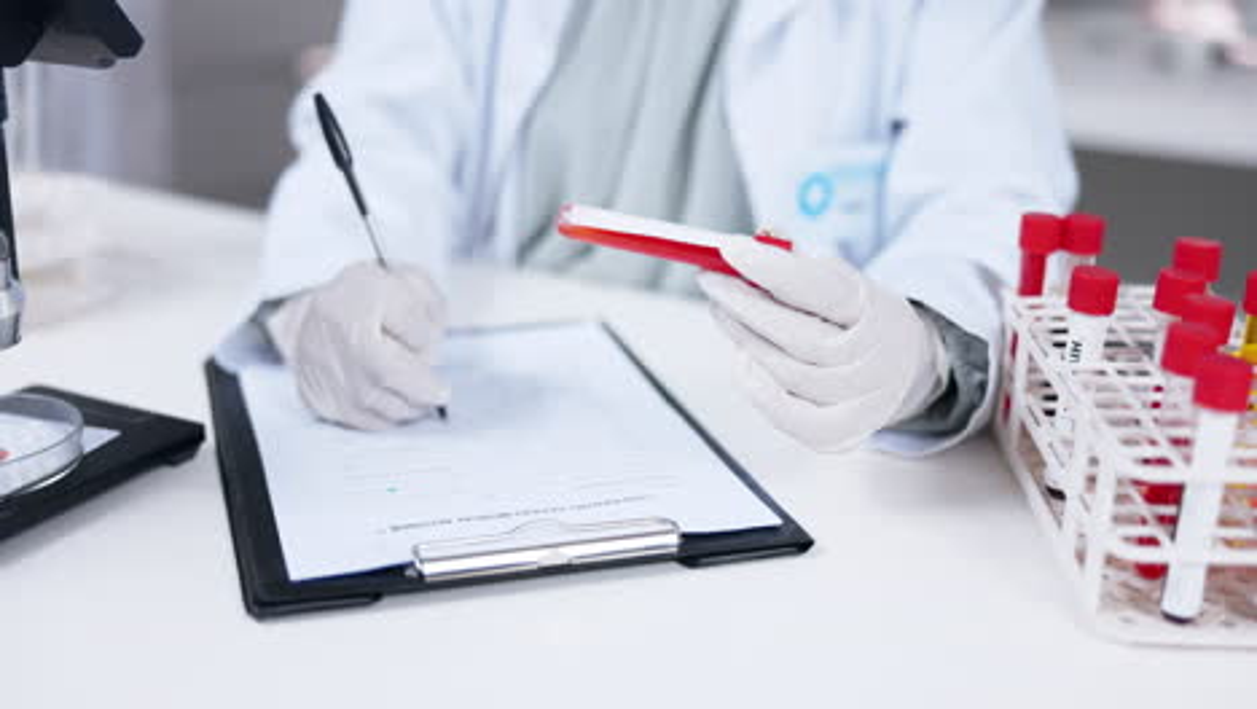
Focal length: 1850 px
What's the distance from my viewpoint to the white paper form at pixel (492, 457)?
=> Roughly 31.9in from the viewpoint.
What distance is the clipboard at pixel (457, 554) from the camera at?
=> Around 28.2in.
